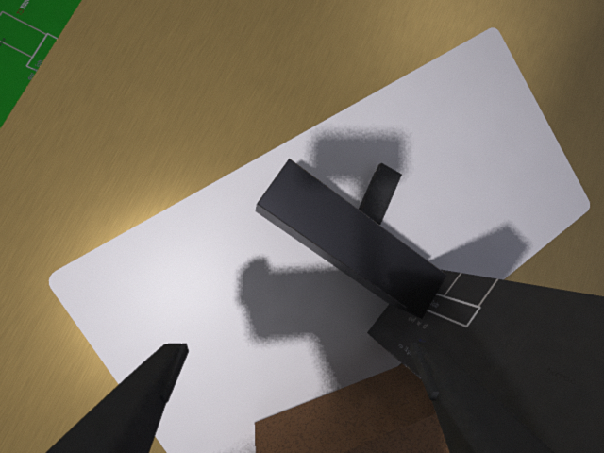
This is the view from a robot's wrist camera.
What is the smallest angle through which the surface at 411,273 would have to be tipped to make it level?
0 deg
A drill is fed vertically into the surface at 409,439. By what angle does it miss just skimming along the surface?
90 deg
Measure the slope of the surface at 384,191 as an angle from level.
0 deg
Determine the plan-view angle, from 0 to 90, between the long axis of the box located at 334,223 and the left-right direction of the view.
34 deg
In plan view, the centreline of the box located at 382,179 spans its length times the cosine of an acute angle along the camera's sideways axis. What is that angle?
65 deg
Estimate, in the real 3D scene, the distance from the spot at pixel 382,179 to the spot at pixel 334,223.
84 mm
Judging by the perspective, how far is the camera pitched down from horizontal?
79 deg
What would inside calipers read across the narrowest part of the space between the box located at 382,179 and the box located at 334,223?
12 mm
